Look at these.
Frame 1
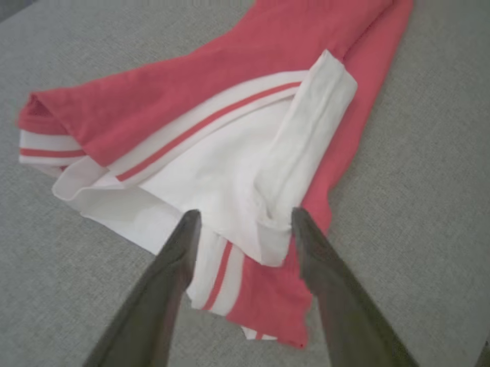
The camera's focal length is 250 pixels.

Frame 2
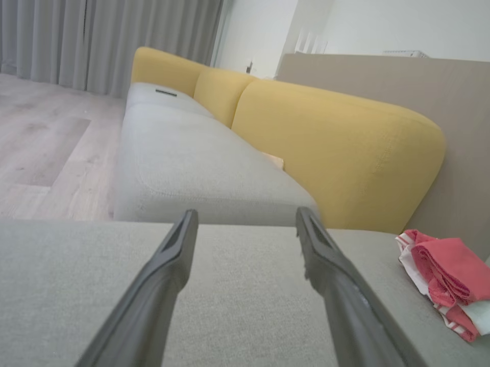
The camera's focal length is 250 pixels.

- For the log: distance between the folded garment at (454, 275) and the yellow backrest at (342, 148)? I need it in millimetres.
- The distance of the folded garment at (454, 275) from the yellow backrest at (342, 148) is about 528 millimeters.
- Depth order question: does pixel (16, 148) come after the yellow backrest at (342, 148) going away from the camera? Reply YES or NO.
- YES
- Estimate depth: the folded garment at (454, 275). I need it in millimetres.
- Along the camera's viewing axis, the folded garment at (454, 275) is 336 millimeters out.
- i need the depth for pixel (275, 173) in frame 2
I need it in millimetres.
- Pixel (275, 173) in frame 2 sits 857 millimeters from the camera.
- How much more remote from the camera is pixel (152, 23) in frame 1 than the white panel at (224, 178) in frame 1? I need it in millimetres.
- Pixel (152, 23) in frame 1 sits deeper in the scene than the white panel at (224, 178) in frame 1, by 68 millimeters.
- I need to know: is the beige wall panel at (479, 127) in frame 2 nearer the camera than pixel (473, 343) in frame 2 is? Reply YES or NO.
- NO
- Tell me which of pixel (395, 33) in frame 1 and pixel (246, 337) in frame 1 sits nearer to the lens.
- Of pixel (395, 33) in frame 1 and pixel (246, 337) in frame 1, the one in front from the camera's view is pixel (246, 337) in frame 1.
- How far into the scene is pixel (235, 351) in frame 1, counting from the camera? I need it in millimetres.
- Measured from the camera, pixel (235, 351) in frame 1 is 130 millimeters away.
